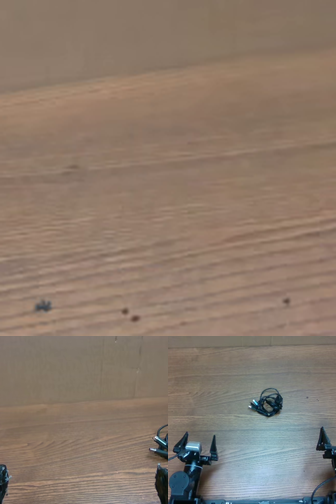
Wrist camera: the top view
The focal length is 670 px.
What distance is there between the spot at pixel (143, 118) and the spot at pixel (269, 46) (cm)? 16.7 cm.
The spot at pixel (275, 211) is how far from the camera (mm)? 437 mm.
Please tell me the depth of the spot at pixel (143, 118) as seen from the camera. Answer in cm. 55.6 cm.
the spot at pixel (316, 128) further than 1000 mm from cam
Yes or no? No.
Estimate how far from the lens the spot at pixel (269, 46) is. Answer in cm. 65.2 cm.
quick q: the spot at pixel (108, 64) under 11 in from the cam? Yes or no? No.
